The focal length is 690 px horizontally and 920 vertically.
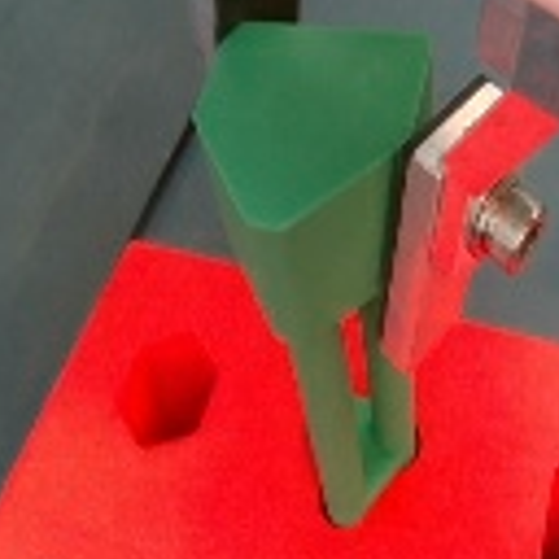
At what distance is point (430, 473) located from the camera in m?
0.193

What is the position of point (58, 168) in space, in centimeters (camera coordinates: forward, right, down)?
(31.9, -10.1, -3.8)

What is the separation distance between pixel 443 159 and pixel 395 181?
0.017 metres

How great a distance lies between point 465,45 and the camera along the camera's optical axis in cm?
36.5

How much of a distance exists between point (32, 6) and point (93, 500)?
0.651ft

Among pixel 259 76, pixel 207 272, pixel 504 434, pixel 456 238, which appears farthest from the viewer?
pixel 207 272

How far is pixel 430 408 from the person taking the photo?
0.668 ft

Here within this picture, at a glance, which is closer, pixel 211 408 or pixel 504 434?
pixel 504 434

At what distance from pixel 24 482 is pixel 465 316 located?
175 millimetres

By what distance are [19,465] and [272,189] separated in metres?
0.145

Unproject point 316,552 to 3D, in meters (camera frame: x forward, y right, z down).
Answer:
(0.187, 0.010, 0.057)

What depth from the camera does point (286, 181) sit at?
12.1cm

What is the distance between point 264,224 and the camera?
0.383 feet

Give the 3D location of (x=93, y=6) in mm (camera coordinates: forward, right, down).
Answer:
(350, -92, -101)

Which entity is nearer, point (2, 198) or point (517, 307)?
point (517, 307)

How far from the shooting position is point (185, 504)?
8.02 inches

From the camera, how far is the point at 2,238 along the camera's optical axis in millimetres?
296

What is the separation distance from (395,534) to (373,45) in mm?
103

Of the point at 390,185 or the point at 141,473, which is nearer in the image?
the point at 390,185

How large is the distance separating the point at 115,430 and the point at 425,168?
0.485ft

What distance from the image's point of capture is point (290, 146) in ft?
0.408

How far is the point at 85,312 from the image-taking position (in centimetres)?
31.0

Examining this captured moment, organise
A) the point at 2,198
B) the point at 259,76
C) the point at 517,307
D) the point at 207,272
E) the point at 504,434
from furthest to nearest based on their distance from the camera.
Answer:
the point at 2,198 > the point at 517,307 > the point at 207,272 > the point at 504,434 > the point at 259,76
